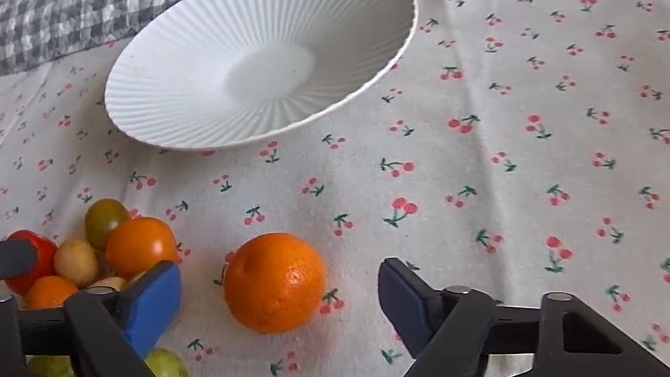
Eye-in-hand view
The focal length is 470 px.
Operator: where is the white ribbed bowl near (271, 48) relative to the orange near (274, 277) in camera left/right, up/down, forward/back terms? Use cm.
Robot: left 0.5 / up 12.9 / forward 16.9
Operator: In relation to the orange near (274, 277), is the red tomato near (43, 247) right or left in the image?
Robot: left
Operator: Against the red tomato near (43, 247), is the cherry-print cloth near (571, 123) positioned right or left in this shot?
Robot: right
Operator: Quick one: in the image, is the red tomato near (43, 247) down or up from the white ribbed bowl near (271, 48)?
Robot: down
Operator: Vertical direction only, in the image: which way is the cherry-print cloth near (571, 123) from the orange near (274, 277), up or down?
Robot: up
Operator: Do you think the orange near (274, 277) is narrow enough for the gripper fingers if they open to 10 centimetres? True or false?
Robot: True.
Operator: quick depth q: does the white ribbed bowl near (271, 48) need to go farther from the cam or closer to the cam to get to the cherry-print cloth near (571, 123)?
Robot: closer
Operator: What is the depth of the white ribbed bowl near (271, 48) relative to the red tomato near (43, 247), as seen from the camera: farther or closer?
Robot: farther
